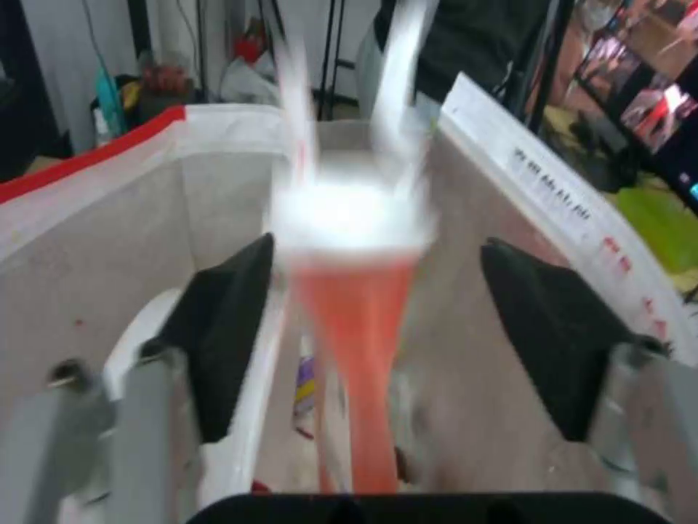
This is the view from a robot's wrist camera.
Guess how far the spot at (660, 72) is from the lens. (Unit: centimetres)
90.8

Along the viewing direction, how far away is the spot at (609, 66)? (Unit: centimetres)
103.0

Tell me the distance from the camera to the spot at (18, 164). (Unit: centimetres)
55.1

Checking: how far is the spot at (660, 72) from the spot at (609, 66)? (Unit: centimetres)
14.3

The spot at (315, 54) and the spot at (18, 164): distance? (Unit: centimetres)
218.8

